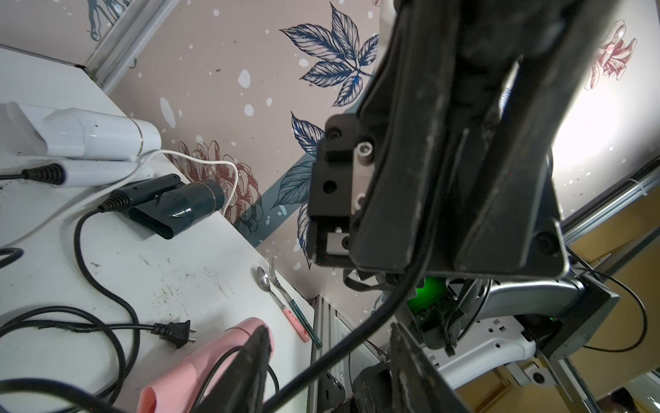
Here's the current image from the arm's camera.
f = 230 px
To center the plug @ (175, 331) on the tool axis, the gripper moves 0.188 meters to the left and 0.173 meters down.
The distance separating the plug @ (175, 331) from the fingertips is 0.284 meters.
